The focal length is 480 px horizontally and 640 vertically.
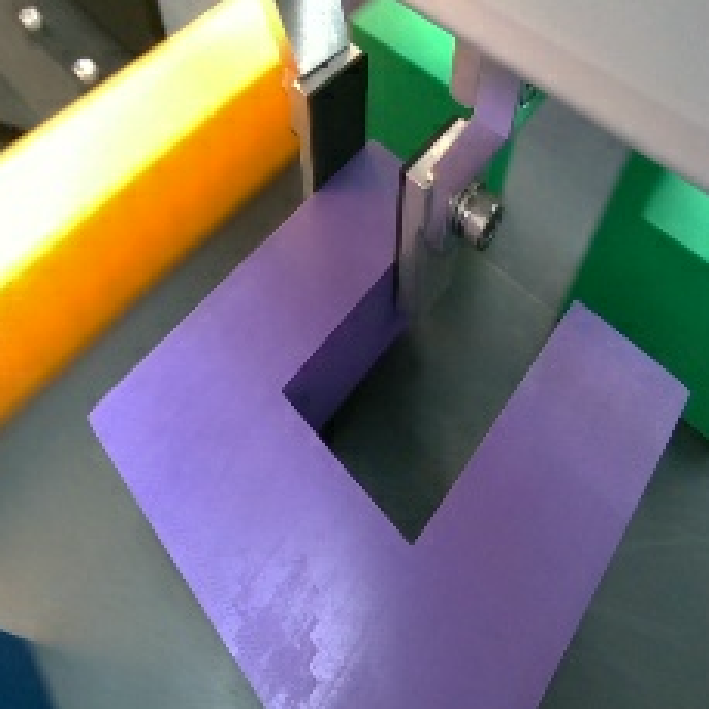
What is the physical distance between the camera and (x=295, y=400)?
13.1 cm

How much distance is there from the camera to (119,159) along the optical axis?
15.6 cm

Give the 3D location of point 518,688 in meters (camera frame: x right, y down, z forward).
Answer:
(0.032, 0.048, 0.093)

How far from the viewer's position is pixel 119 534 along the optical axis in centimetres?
14.3

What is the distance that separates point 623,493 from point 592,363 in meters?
0.026

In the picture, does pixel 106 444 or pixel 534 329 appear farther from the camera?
pixel 534 329

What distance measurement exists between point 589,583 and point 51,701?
13.4cm

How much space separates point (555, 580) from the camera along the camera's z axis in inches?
4.01

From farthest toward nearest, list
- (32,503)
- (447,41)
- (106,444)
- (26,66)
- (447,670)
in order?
(26,66), (447,41), (32,503), (106,444), (447,670)

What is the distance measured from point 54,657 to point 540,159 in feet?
0.722

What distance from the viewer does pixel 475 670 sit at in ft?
0.311

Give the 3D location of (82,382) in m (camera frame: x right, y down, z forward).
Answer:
(-0.094, 0.007, 0.165)

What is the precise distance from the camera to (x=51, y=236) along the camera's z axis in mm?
143

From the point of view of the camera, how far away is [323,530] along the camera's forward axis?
107mm

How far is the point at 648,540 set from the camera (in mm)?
143

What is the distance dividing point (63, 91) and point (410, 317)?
18.6 centimetres

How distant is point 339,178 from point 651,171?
88 mm

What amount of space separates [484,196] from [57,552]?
142 millimetres

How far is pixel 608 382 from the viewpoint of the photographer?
0.122 meters

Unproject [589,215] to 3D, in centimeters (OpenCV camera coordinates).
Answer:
(9.6, -4.3, 19.6)

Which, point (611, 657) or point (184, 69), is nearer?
point (611, 657)

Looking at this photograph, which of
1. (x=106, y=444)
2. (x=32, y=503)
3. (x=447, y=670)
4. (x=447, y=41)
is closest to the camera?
(x=447, y=670)

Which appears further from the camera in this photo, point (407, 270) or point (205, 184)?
point (205, 184)
